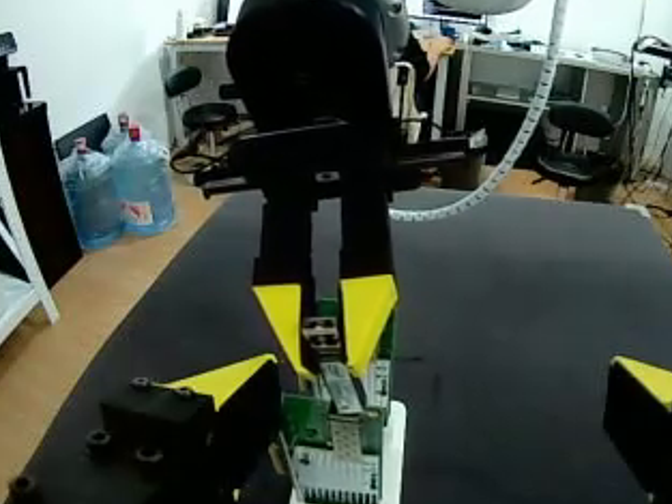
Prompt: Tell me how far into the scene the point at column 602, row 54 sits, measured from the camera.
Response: About 7.1 feet.

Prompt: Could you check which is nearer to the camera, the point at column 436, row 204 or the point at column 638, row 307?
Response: The point at column 638, row 307.

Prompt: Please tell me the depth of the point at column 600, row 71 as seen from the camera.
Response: About 7.1 feet.

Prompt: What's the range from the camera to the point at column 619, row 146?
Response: About 7.6 feet.

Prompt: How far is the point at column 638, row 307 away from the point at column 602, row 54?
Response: About 8.1 feet.

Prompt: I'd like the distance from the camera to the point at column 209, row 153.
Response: About 8.6 feet.

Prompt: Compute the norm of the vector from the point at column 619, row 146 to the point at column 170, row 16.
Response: About 9.7 feet.

